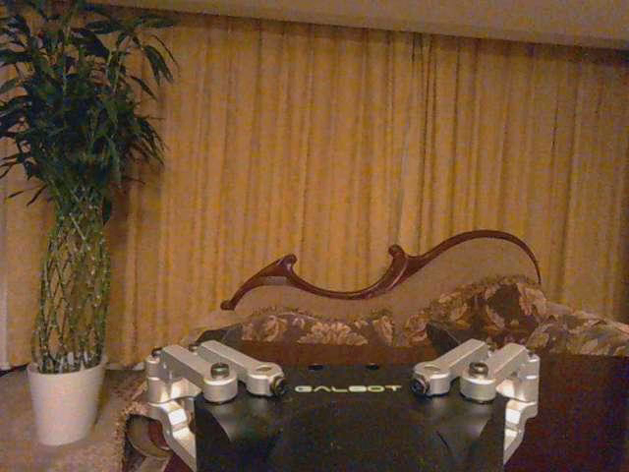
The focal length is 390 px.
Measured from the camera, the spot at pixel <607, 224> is 8.7 ft away.
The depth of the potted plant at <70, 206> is 5.8 ft.
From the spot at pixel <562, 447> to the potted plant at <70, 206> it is 6.5 ft.
